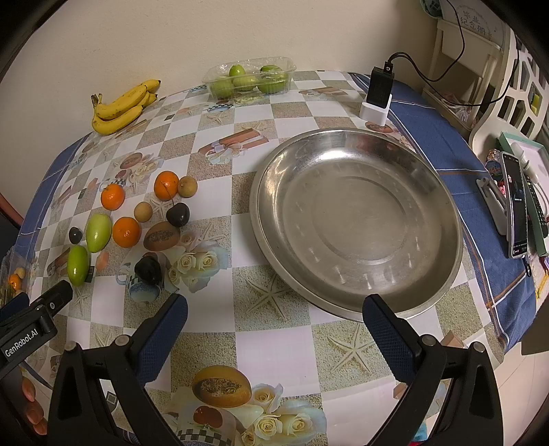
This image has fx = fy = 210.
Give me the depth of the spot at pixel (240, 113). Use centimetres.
Roughly 32.9cm.
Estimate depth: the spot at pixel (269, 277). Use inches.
Roughly 7.6in.
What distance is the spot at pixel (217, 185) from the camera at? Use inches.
Roughly 9.9in.
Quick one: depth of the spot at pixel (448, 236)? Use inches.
Roughly 6.8in.
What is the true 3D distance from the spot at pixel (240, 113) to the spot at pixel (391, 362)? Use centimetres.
Roughly 39.6cm.
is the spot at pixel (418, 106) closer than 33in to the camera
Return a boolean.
True
